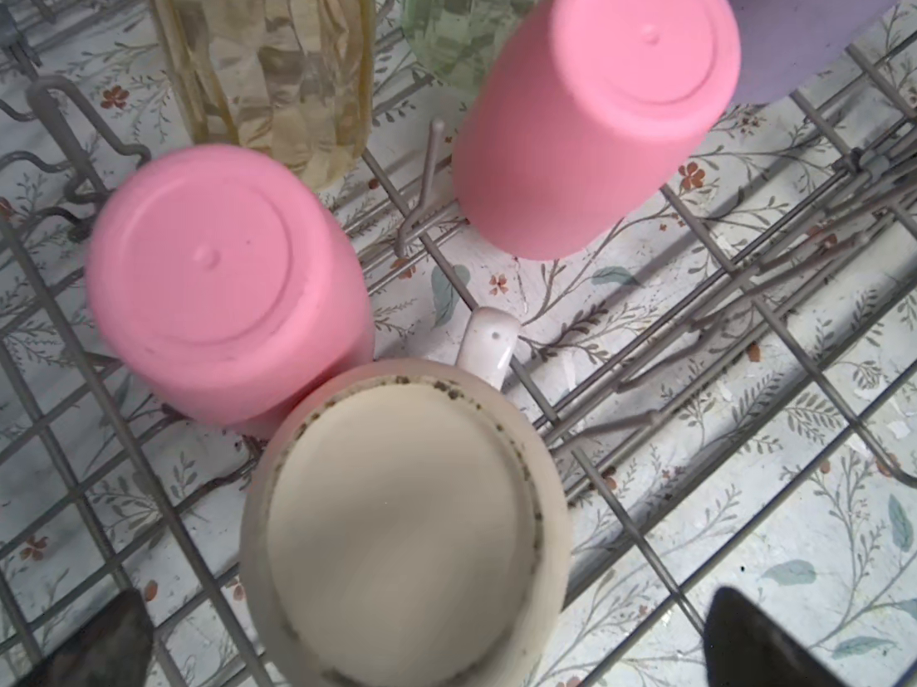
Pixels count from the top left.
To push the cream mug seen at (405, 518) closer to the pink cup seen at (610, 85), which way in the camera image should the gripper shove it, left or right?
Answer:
right
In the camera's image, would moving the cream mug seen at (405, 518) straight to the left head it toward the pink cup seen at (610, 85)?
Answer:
no
